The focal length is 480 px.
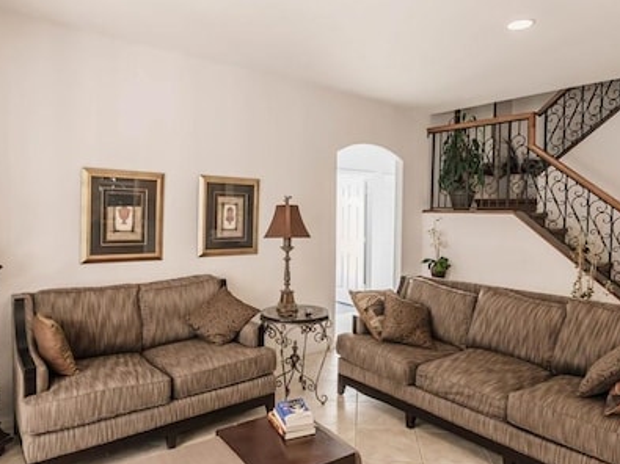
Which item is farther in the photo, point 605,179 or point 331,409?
point 605,179

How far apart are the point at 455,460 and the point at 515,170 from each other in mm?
4636

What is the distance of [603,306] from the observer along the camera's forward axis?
9.84ft

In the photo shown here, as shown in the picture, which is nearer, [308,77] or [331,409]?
[331,409]

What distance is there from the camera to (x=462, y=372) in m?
3.03

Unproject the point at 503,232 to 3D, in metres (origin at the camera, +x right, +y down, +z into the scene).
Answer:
(2.08, 0.01, 5.19)

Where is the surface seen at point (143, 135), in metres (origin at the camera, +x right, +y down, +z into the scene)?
(-1.29, -0.75, 3.77)

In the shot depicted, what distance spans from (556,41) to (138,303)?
3.58m

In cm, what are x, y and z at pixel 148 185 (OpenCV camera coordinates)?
(-126, -36, 380)

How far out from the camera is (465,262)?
218 inches

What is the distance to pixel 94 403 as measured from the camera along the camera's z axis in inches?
105

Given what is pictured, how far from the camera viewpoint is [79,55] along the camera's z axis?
3464mm

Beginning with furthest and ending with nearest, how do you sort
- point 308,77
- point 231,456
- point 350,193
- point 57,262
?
point 350,193 → point 308,77 → point 57,262 → point 231,456

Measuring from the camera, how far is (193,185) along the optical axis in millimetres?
4067

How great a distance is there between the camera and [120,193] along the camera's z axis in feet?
12.0

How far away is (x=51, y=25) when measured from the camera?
334cm

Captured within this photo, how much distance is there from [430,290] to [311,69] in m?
2.19

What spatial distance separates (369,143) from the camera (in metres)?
5.43

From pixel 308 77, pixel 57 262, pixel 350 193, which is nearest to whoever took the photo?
pixel 57 262

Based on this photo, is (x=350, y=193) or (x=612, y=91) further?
(x=350, y=193)

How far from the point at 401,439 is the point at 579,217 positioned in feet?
12.3

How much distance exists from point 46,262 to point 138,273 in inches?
25.8

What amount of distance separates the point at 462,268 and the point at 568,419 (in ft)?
10.6
